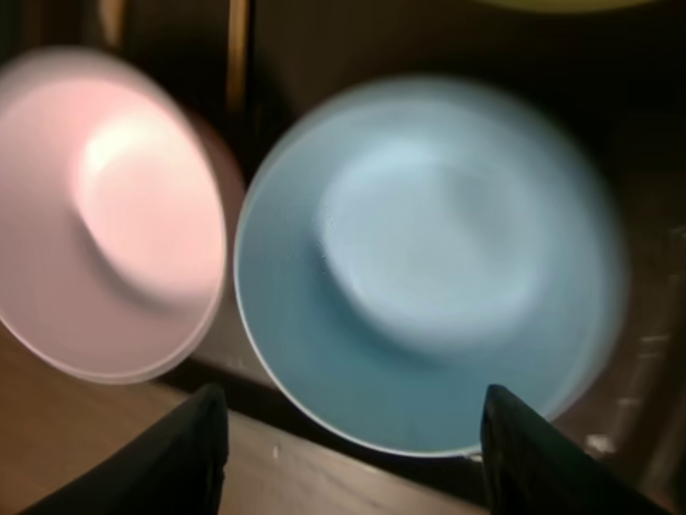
Left or right of the claw is the light blue bowl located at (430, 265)?
Right.
Going 10 inches along the direction the fingers point: short of the light blue bowl still? Return a boolean.
False
